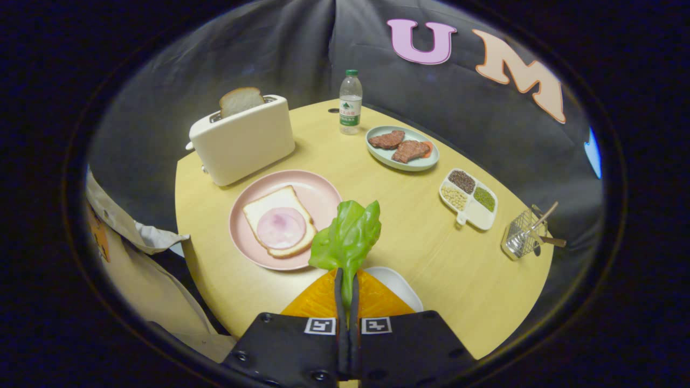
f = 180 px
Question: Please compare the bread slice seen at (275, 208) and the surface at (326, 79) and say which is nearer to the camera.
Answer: The bread slice seen at (275, 208)

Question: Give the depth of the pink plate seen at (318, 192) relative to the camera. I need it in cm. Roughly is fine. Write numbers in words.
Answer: Thirty-three centimetres

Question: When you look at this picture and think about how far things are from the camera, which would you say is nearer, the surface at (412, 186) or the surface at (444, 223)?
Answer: The surface at (444, 223)

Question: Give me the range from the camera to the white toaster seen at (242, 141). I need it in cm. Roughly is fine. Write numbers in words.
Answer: Twenty-nine centimetres

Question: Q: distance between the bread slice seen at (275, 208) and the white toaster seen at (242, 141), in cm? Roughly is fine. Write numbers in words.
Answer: Seventeen centimetres

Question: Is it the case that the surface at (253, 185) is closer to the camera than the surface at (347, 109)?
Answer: Yes

